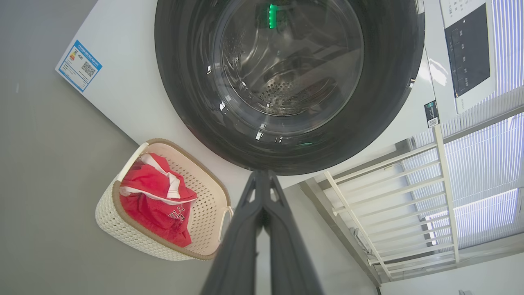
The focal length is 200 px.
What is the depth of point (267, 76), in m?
0.47
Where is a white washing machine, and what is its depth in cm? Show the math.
Position in the image: (284, 85)
Edges: (90, 101), (479, 101)
Apparent size = 479 − 90 = 389 px
Physical size ≈ 94.9 cm
Depth = focal length × physical size ÷ apparent size = 200 × 94.9 ÷ 389 = 48.8 cm
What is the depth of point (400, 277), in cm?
257.9
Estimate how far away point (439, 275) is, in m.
2.39
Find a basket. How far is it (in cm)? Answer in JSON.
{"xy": [211, 205], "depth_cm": 63.6}
